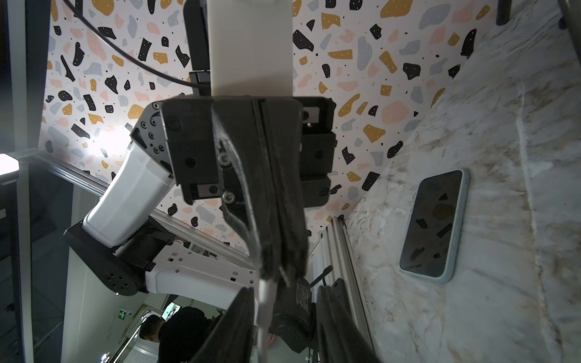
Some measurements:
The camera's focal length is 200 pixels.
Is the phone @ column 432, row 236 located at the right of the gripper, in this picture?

yes

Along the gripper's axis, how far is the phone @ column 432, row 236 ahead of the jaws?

153 millimeters from the fingertips.

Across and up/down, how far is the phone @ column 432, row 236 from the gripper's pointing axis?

Move 197 millimeters right and 99 millimeters down.

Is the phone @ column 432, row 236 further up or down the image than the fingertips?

The phone @ column 432, row 236 is further up in the image.

